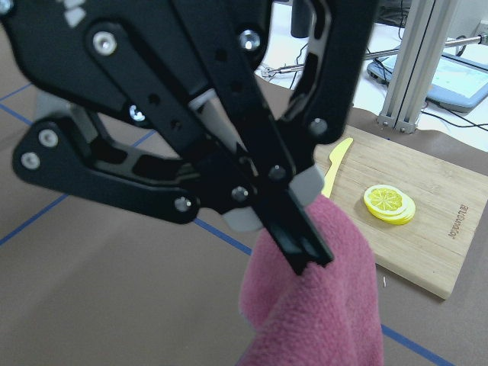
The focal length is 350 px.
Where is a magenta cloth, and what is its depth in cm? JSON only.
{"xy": [316, 318], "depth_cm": 14.1}
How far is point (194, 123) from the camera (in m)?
0.11
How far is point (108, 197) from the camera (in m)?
0.12
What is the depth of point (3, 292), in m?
0.47
